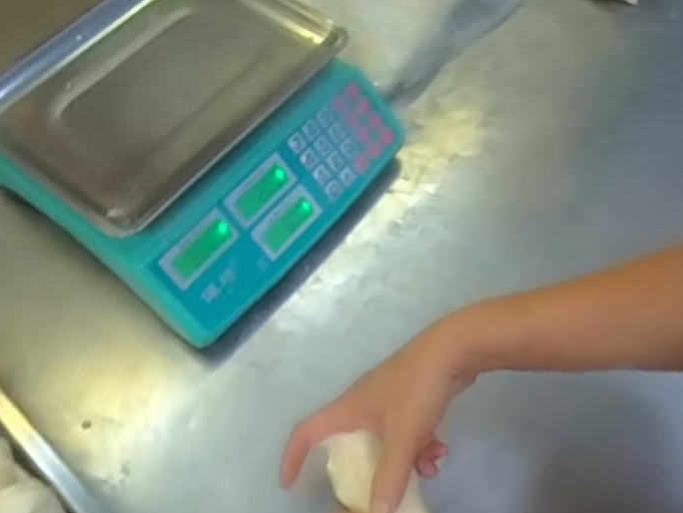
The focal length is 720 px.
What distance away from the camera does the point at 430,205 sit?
26.28 inches

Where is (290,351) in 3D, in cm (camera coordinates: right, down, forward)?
(-4.2, 7.8, 58.4)

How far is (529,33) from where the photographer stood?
0.776m

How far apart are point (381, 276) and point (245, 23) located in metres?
0.249

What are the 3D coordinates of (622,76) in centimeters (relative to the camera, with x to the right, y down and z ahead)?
(28.2, -17.9, 74.9)

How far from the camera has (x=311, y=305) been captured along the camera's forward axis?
613 millimetres

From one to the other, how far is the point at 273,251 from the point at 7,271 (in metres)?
0.256

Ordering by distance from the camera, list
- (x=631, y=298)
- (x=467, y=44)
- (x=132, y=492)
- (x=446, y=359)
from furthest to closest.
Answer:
(x=467, y=44) → (x=132, y=492) → (x=446, y=359) → (x=631, y=298)

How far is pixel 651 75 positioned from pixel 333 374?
451 millimetres

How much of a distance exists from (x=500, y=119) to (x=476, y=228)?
13.0 centimetres

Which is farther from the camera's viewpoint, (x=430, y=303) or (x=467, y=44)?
(x=467, y=44)

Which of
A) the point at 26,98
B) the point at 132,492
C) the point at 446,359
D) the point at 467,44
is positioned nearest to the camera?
the point at 446,359

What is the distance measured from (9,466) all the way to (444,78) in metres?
0.518

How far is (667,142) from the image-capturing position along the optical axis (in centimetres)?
70.7

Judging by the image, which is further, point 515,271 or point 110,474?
point 515,271

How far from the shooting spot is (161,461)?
0.528 m

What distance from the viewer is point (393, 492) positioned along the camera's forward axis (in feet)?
1.407

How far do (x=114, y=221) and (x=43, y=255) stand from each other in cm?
16.9

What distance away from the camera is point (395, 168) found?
686 millimetres

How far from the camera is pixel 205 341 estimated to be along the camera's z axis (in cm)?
56.1

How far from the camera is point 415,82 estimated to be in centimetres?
72.2

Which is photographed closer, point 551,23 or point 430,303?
point 430,303

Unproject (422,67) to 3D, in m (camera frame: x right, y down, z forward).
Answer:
(0.079, -0.184, 0.727)
